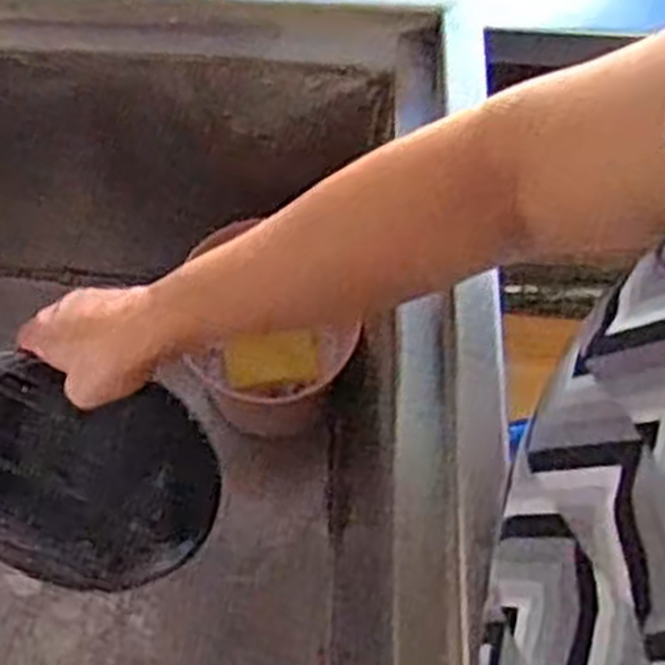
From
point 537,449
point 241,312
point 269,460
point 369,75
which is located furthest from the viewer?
point 269,460

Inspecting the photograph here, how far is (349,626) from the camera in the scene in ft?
3.114

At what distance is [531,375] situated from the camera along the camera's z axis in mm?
702

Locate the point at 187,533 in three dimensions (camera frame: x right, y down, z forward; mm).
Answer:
(-96, 130, 676)

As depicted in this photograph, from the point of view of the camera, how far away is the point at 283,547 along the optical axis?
964mm

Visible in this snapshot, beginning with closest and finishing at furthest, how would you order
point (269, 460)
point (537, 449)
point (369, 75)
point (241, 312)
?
1. point (537, 449)
2. point (241, 312)
3. point (369, 75)
4. point (269, 460)

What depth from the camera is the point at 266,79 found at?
2.177 ft

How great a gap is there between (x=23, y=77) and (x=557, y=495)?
18.87 inches

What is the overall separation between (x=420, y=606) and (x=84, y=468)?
239 mm

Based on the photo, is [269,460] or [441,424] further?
[269,460]

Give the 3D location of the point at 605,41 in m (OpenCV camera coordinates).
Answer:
(0.257, -0.278, 0.972)

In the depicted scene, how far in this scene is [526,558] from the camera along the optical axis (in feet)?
1.263

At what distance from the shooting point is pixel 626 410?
1.121 feet

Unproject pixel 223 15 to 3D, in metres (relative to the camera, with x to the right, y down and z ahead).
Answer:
(-0.070, -0.205, 0.630)

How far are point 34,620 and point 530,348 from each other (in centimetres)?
49.6

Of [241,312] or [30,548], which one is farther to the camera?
[30,548]

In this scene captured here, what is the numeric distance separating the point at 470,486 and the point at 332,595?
43.1 cm

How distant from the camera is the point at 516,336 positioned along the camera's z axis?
2.295ft

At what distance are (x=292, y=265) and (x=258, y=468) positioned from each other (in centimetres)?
49.4

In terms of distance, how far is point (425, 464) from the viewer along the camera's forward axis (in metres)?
0.565

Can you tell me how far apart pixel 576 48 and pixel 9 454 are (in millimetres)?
658

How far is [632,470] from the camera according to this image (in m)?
0.334

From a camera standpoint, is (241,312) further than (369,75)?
No
